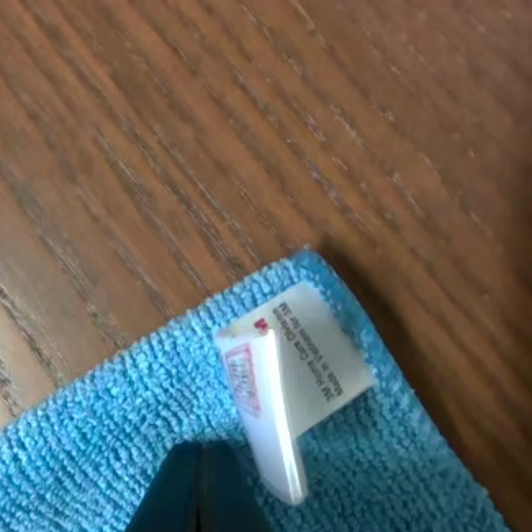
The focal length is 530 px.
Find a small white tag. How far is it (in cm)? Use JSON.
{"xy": [297, 369], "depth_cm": 8.9}
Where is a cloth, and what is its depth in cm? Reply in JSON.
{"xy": [10, 522], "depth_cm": 9.2}
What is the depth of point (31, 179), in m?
0.10
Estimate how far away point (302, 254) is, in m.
0.10
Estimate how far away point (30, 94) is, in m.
0.10
